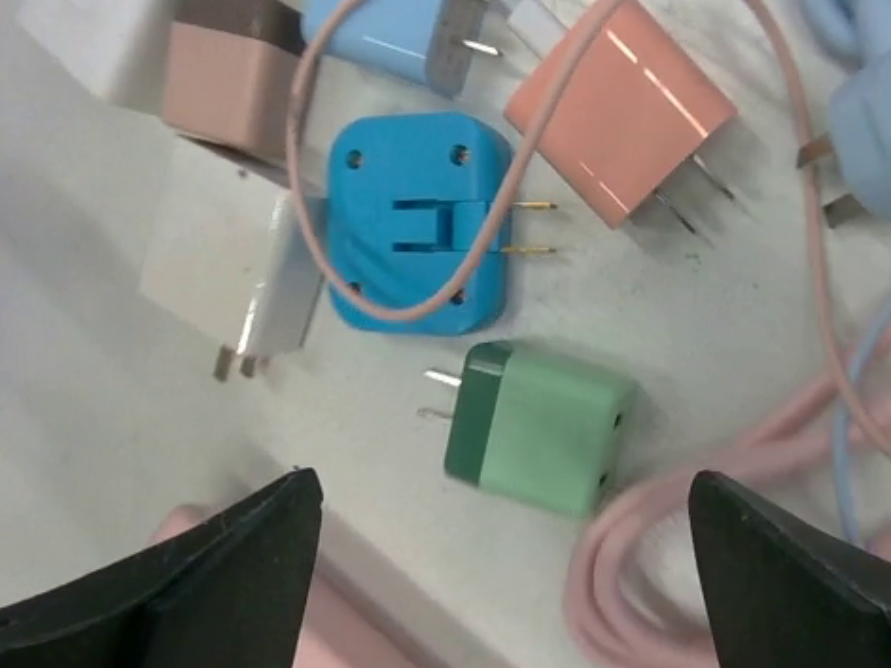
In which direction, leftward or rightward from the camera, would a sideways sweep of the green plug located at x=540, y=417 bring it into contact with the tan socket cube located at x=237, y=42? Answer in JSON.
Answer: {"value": "leftward"}
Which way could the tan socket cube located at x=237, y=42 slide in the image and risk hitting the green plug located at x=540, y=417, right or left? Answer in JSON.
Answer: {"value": "right"}
